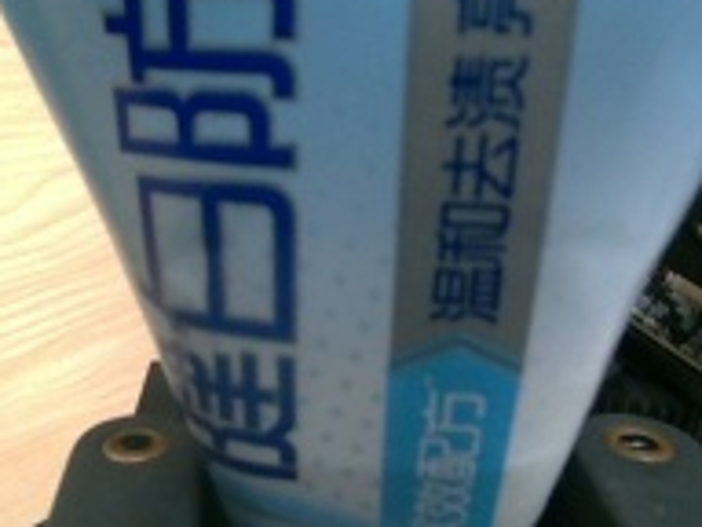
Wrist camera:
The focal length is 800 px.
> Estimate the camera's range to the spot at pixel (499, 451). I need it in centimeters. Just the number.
6.5
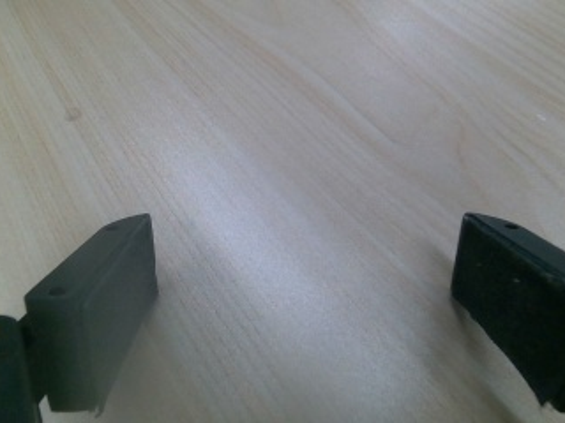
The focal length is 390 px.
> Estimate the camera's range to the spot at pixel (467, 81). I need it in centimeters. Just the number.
14.2
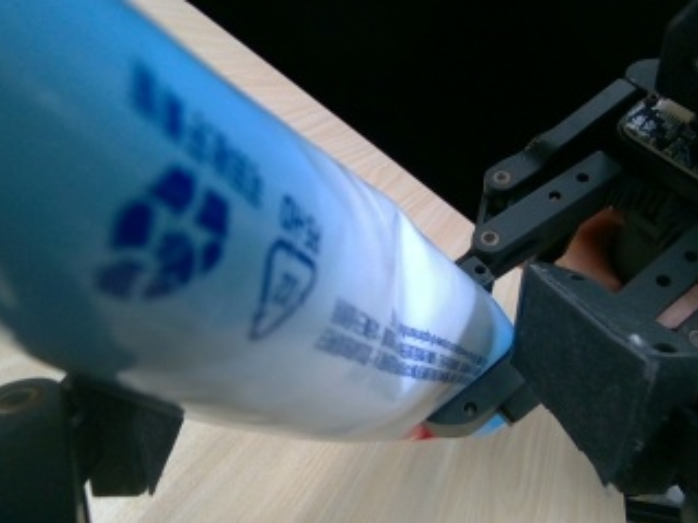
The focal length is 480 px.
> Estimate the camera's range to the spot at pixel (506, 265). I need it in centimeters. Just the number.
14.7
